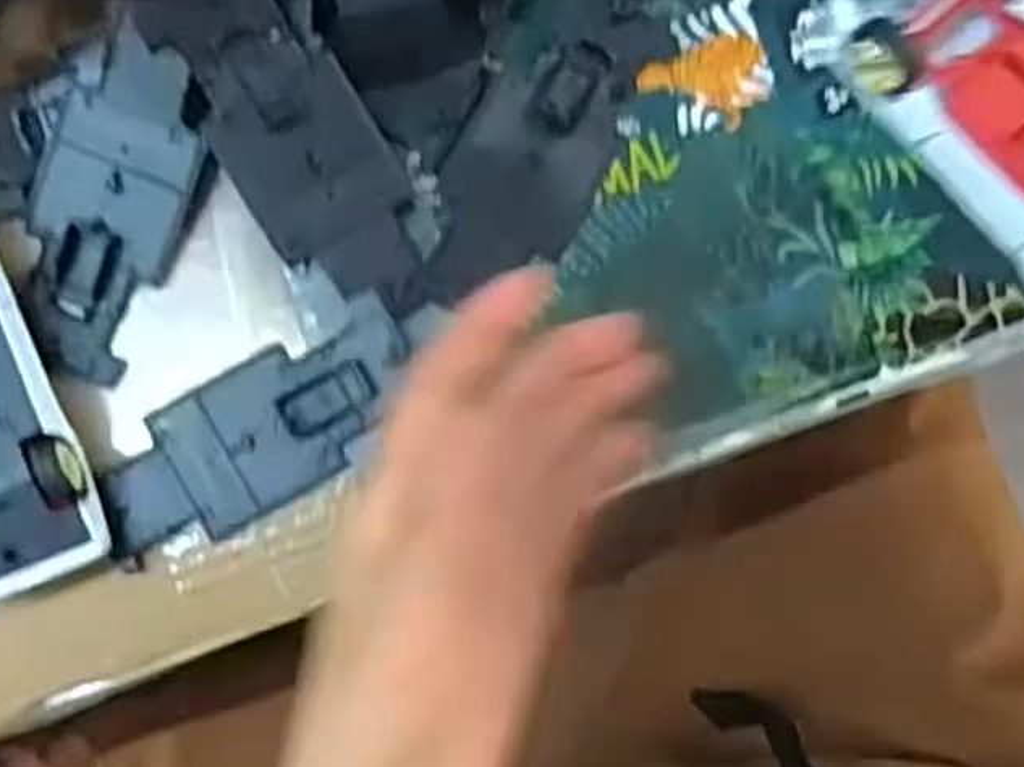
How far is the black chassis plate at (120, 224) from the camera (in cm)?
37.8
